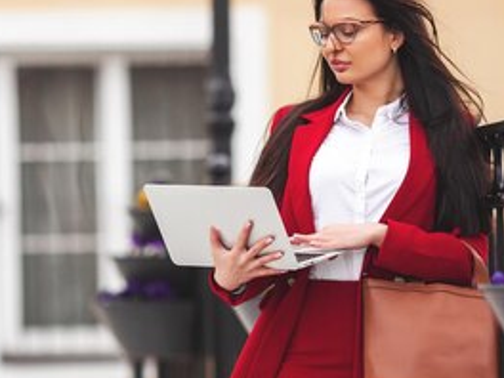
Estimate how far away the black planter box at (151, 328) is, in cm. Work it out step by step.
Edges: (96, 310), (195, 313)
Actual span ~ 36.1 cm
Span in the image = sqrt((195 - 96)**2 + (313 - 310)**2) = 99 px
Focal length ~ 3220 px
Distance from the camera = focal length * actual span / span in the image = 3220 * 36.1 / 99 = 1174.2 cm
